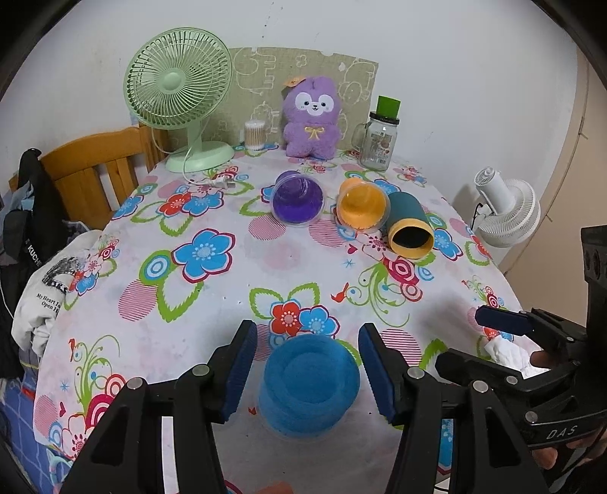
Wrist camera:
Measured from the camera, the farther of the spot at (344, 362) and the cotton swab tub @ (255, 135) is the cotton swab tub @ (255, 135).
Measured from the camera, the farther of the green fan @ (180, 99) and the blue cup @ (309, 383) is the green fan.
Measured from the camera, the farther of the purple plush toy @ (310, 117) and the spot at (235, 315) is the purple plush toy @ (310, 117).
Measured from the camera, the farther of the spot at (222, 186) and the spot at (290, 238) is the spot at (222, 186).
Measured from the camera, the farther of the spot at (235, 225) and the spot at (445, 129) is the spot at (445, 129).
In this image, the depth of the spot at (129, 205) is roughly 345 millimetres.
The Euclidean distance from the cotton swab tub @ (255, 135) to the purple plush toy @ (310, 117) measures 152 millimetres.
In the real scene, the spot at (235, 315) and the green fan @ (180, 99) are separated by 391 millimetres, point to point.
